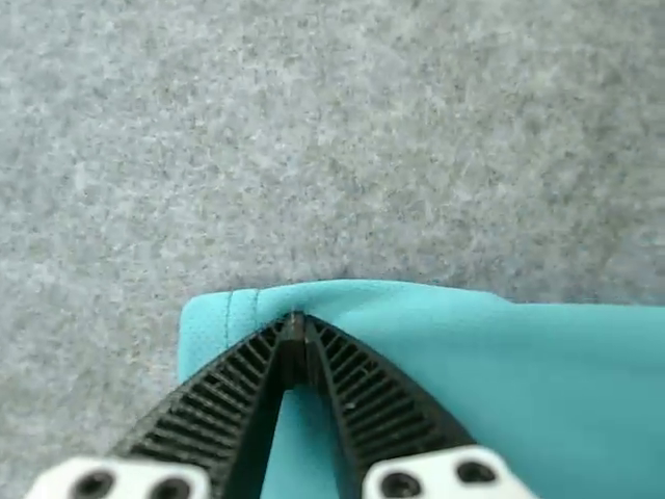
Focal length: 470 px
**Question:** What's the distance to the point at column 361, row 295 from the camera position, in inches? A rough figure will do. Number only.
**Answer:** 5

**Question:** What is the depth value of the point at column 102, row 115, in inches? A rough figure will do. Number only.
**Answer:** 5

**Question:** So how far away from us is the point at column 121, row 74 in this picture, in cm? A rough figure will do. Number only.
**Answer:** 14

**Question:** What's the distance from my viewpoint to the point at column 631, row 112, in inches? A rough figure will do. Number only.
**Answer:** 4

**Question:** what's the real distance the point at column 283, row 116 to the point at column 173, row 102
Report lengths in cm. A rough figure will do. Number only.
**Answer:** 3

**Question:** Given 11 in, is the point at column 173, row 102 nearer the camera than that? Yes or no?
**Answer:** yes

